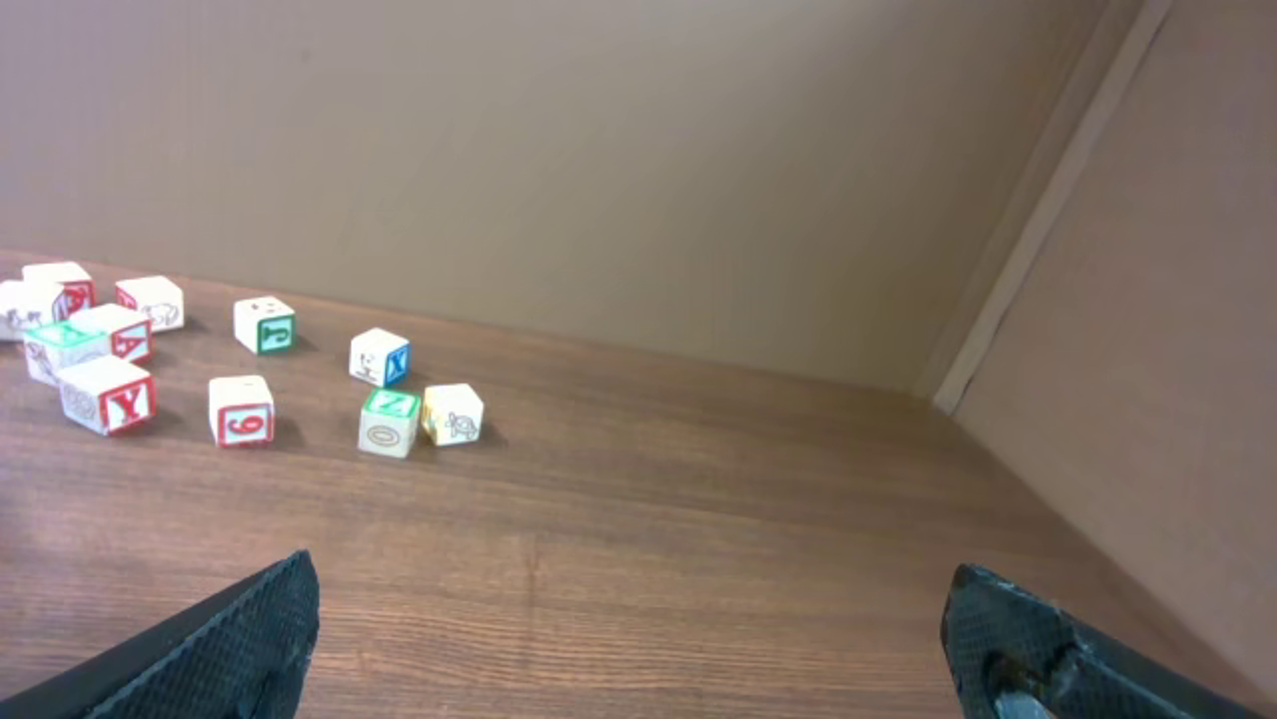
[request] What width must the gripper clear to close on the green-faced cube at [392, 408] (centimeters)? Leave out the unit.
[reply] 3.4
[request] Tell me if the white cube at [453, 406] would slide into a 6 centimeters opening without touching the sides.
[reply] Yes.
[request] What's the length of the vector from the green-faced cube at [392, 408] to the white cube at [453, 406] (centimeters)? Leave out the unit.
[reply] 4.0
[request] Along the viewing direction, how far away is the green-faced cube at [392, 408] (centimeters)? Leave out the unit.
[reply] 40.3
